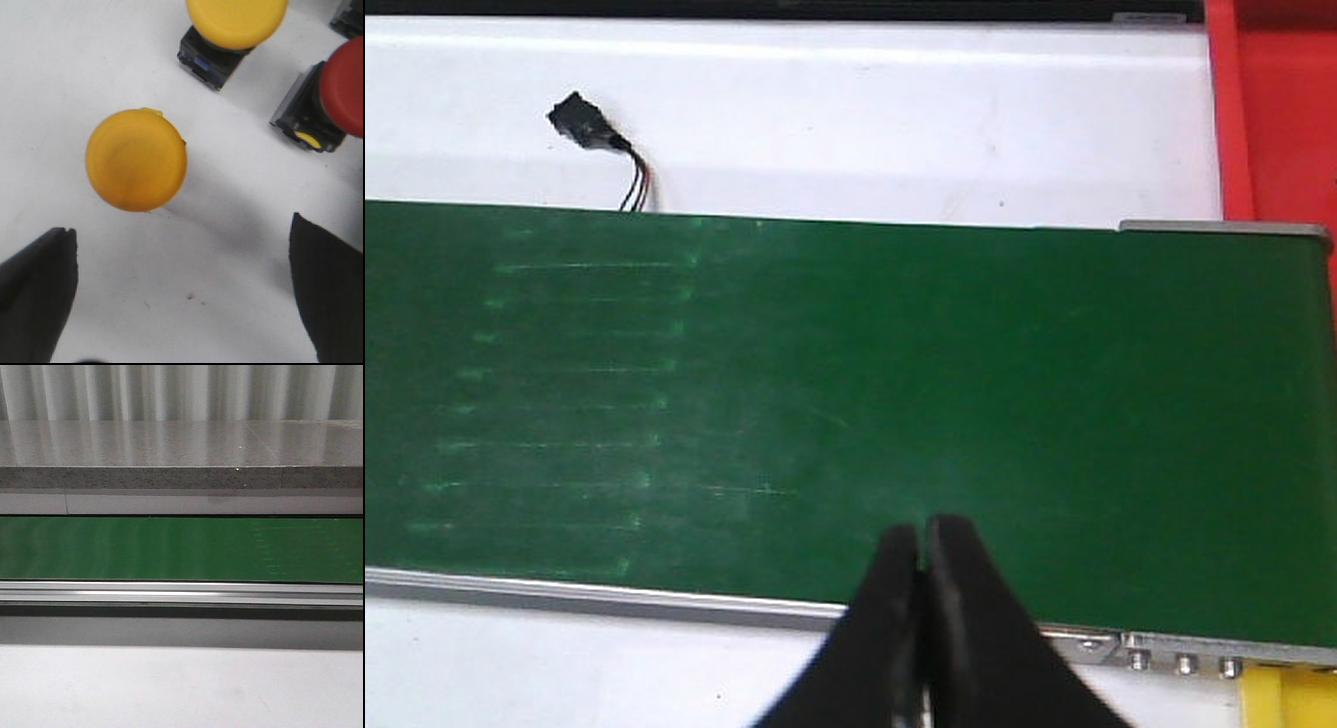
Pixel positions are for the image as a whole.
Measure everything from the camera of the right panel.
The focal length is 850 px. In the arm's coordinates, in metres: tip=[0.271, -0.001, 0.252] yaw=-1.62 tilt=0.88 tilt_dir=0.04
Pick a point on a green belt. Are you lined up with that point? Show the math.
Green belt: at (856, 408)
Going straight down, the gripper lands at: (996, 726)
Offset right in the image ≈ -0.043 m
Offset up in the image ≈ 0.106 m
Image right, in the arm's axes = (cos(yaw), sin(yaw)) = (cos(-1.62), sin(-1.62)) = (-0.049, -0.999)
Image up, in the arm's axes = (-sin(yaw), cos(yaw)) = (0.999, -0.049)
Move = offset right · image right + offset up · image up = -0.043 · (-0.049, -0.999) + 0.106 · (0.999, -0.049) = (0.108, 0.038) m
Target = tip + move = (0.271, -0.001) + (0.108, 0.038) = (0.379, 0.037) m
Distance to move = √(0.108² + 0.038²) = 0.114 m
Lined up (within 0.02 m)? 0.114 ≥ 0.02, so no
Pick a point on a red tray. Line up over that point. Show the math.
Red tray: at (1294, 210)
Going straight down, the gripper lands at: (996, 726)
Offset right in the image ≈ 0.150 m
Offset up in the image ≈ 0.224 m
Image right, in the arm's axes = (cos(yaw), sin(yaw)) = (cos(-1.62), sin(-1.62)) = (-0.049, -0.999)
Image up, in the arm's axes = (-sin(yaw), cos(yaw)) = (0.999, -0.049)
Move = offset right · image right + offset up · image up = 0.150 · (-0.049, -0.999) + 0.224 · (0.999, -0.049) = (0.216, -0.161) m
Target = tip + move = (0.271, -0.001) + (0.216, -0.161) = (0.487, -0.162) m
Distance to move = √(0.216² + (-0.161)²) = 0.269 m
Already lined up (within 0.02 m)? 0.269 ≥ 0.02, so no
